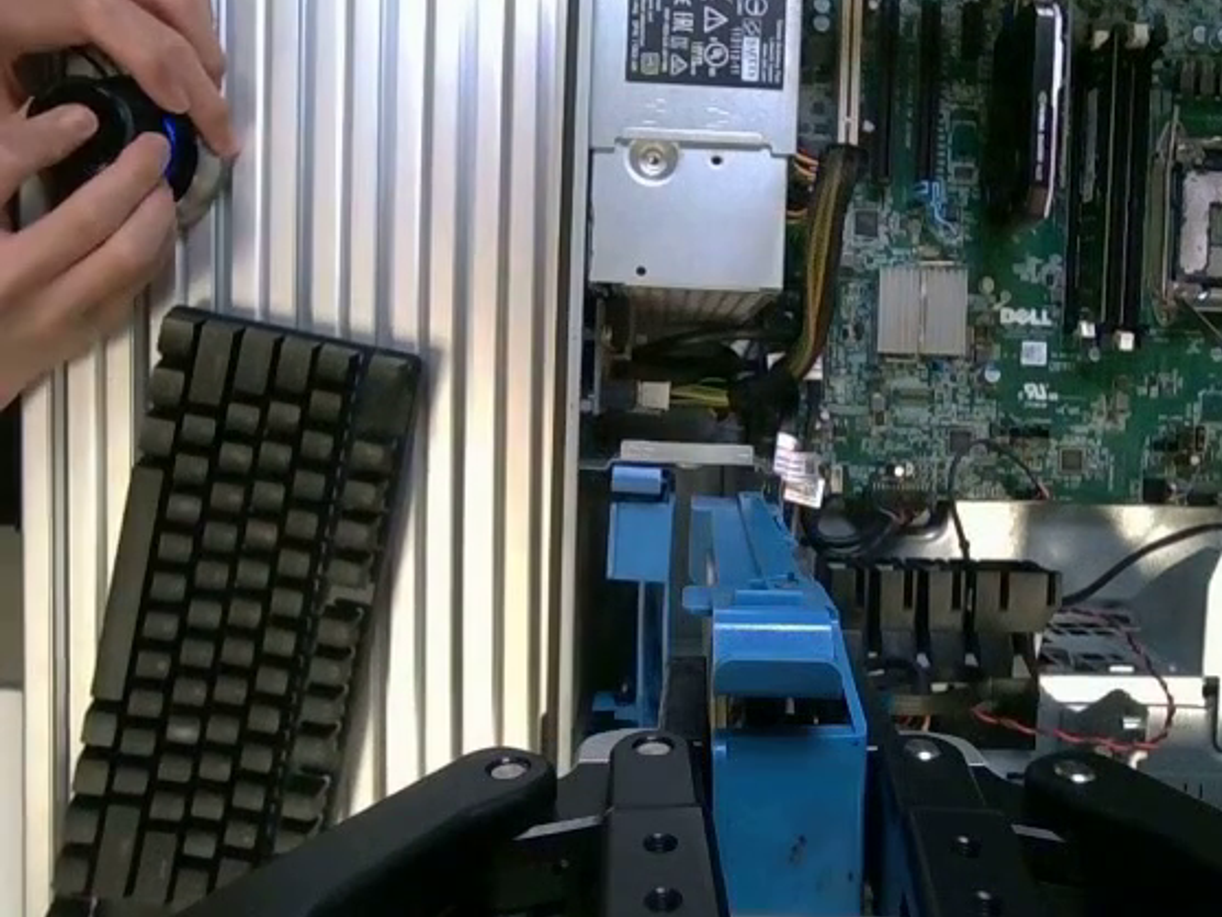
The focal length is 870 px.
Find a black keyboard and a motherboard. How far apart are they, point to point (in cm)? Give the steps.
Black keyboard: at (251, 567), depth ~ 41.0 cm
Motherboard: at (1124, 246), depth ~ 42.3 cm
Difference across the image ~ 45.2 cm
Depth difference = 42.3 - 41.0 = 1.3 cm
Total distance = sqrt(difference across the image**2 + depth difference**2) = sqrt(45.2**2 + 1.3**2) = 45.2 cm
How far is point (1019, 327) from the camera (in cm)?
43.4
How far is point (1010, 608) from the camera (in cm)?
36.2
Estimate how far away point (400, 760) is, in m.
0.457
